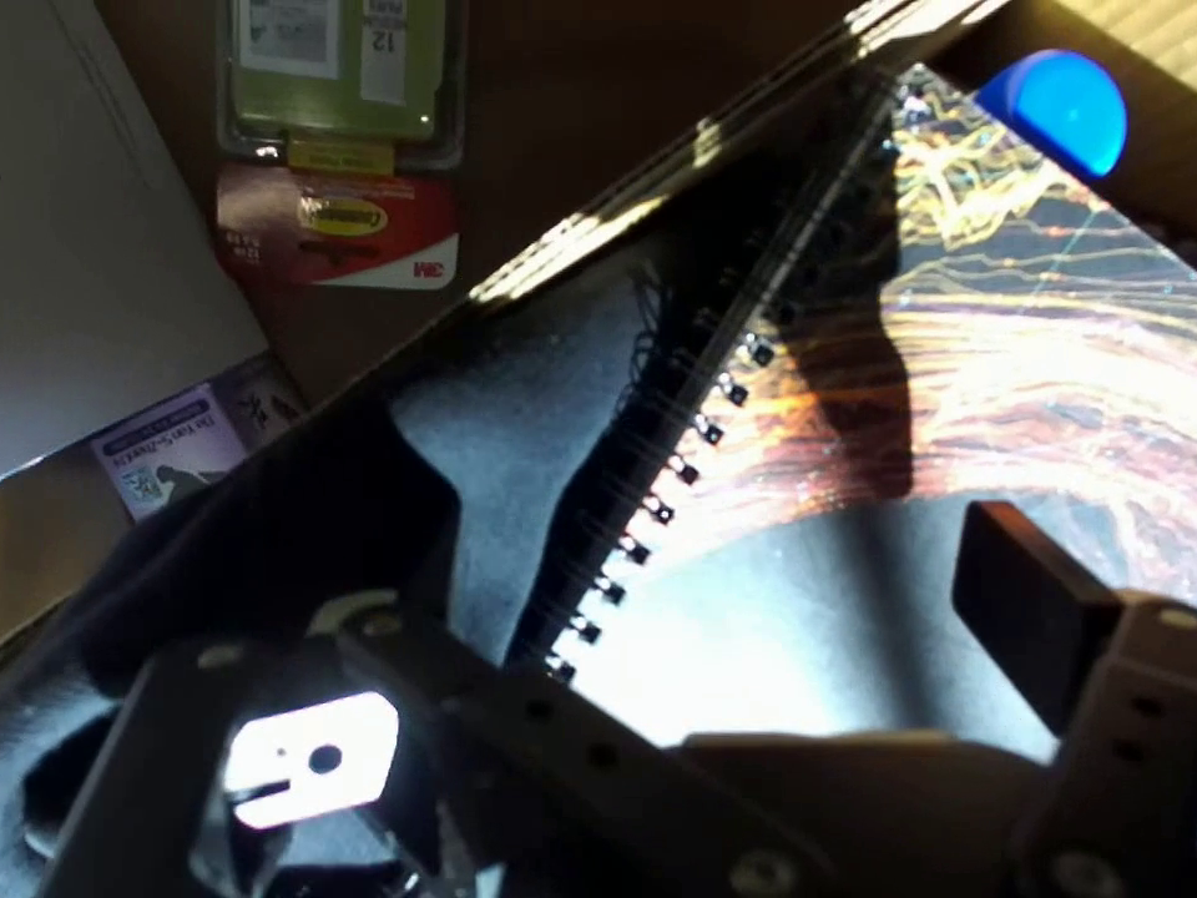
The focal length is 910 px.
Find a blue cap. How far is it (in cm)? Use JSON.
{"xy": [1055, 97], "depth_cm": 19.8}
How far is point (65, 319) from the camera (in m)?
0.255
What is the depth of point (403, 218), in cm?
40.0
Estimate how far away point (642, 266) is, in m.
0.177
